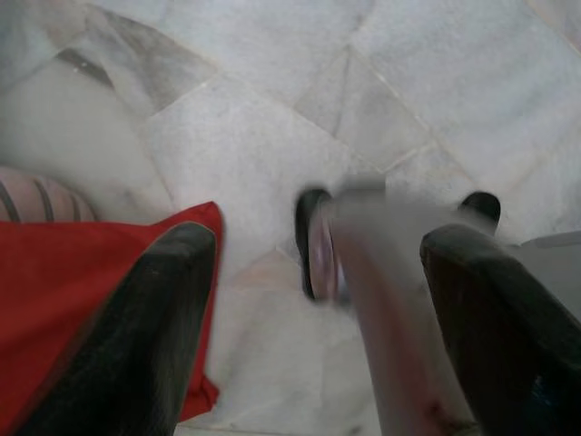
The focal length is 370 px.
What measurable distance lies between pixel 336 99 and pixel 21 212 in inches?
18.73

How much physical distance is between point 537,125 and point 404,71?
24.2 cm

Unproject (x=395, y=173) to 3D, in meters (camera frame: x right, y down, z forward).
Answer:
(0.172, -0.076, 0.616)

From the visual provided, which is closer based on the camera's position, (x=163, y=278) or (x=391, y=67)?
(x=163, y=278)

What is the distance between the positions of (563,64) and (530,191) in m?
0.208

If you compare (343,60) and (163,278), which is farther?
(343,60)

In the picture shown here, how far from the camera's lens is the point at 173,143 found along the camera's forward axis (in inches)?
23.78

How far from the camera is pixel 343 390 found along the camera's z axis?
2.170ft

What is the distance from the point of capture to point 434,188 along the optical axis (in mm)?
620

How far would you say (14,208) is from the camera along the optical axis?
18.20 inches

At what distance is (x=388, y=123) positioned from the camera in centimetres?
60.5

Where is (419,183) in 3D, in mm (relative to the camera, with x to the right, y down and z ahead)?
(214, -58, 618)

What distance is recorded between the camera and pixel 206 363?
25.65 inches

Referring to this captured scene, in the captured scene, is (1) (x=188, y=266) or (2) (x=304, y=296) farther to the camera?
(2) (x=304, y=296)

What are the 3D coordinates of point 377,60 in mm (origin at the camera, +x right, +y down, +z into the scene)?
(136, -255, 591)

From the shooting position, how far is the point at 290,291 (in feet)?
2.091

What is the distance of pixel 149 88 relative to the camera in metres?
0.593

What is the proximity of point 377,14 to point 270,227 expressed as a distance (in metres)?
0.383

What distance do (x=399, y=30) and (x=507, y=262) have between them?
610mm

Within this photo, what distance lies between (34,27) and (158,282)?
2.343 feet

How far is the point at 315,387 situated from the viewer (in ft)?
2.165
